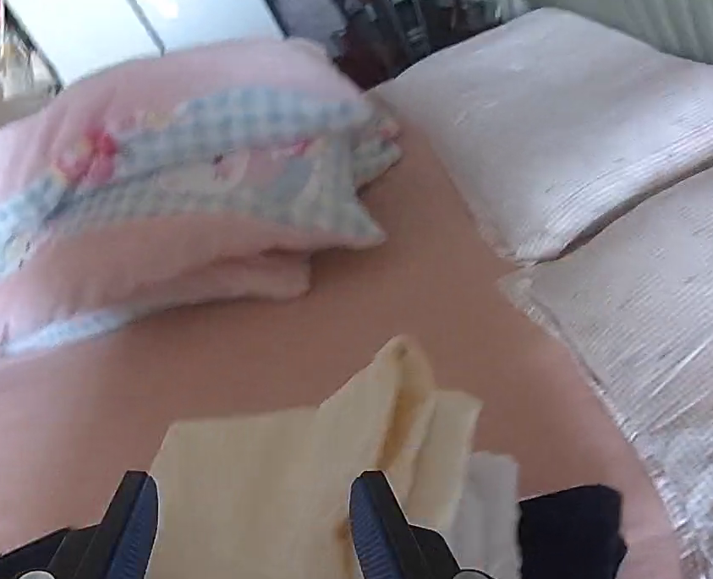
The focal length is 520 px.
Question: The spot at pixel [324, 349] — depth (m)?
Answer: 0.472

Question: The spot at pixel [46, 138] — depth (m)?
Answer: 0.526

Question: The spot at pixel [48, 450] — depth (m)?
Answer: 0.501

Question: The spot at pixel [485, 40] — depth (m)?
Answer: 0.792

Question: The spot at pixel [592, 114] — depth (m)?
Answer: 0.492

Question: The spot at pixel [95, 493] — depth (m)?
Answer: 0.428

